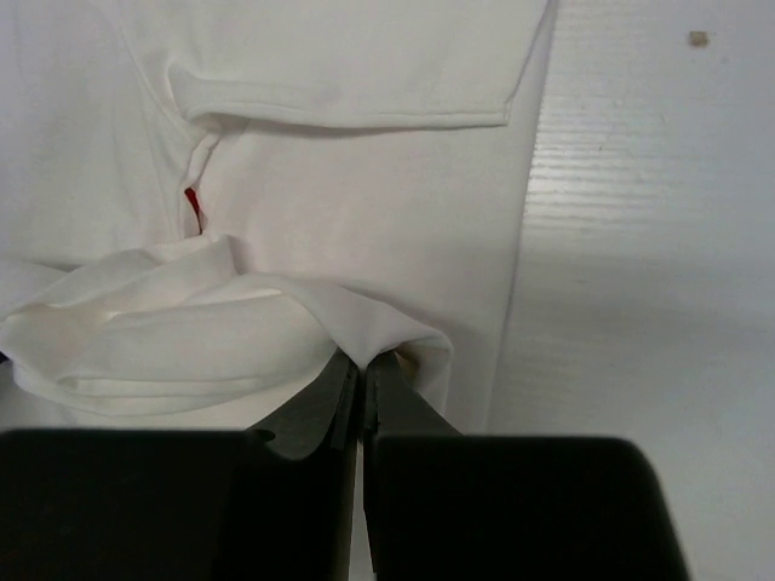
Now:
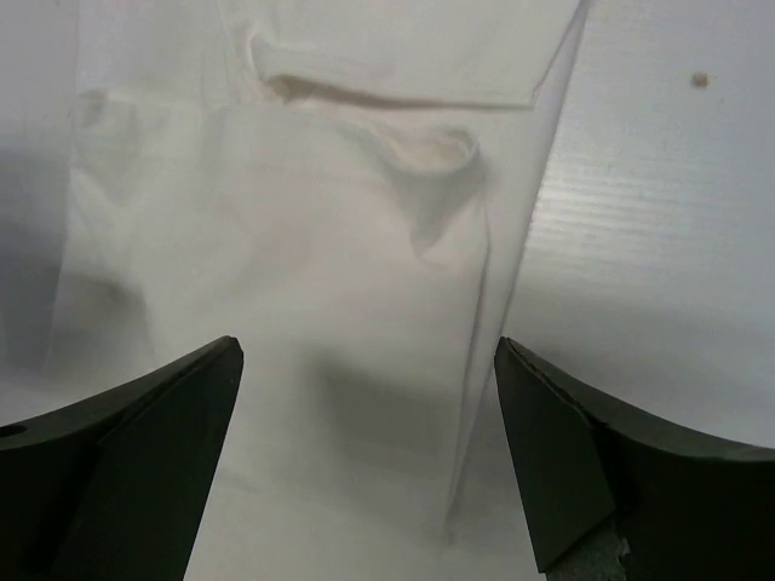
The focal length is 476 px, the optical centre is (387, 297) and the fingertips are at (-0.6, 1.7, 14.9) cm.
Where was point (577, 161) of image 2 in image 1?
[563, 145]
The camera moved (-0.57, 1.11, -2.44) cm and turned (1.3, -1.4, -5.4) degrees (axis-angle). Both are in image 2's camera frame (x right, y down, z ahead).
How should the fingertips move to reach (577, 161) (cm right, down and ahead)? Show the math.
Match in image 1: (563, 145)
Lens distortion: small
With the camera's turn undone = (563, 145) rotated by (-1.3, 1.4, 5.4) degrees = (588, 173)
Parallax in y = 173 − 161 = 12 px
Pixels from centre = 173 − 297 = -124 px
Depth = (focal length × move down − pixels from centre × move ahead) / parallax = (476 × 1.11 − (-124) × (-2.44)) / 12 = (528.36 − 302.56) / 12 = 225.8 / 12 = 18.8 cm
Right of the camera = (x − centre x) × depth / focal length = (577 − 387) × 18.8 / 476 = 7.5 cm
Down from the camera = (y − centre y) × depth / focal length = (161 − 297) × 18.8 / 476 = -5.4 cm
From the fingertips = (right, down, depth) − fingertips = (7.5, -5.4, 18.8) − (-0.6, 1.7, 14.9) = (8.1, -7.1, 3.9) cm
Is that point where the fingertips would close? no
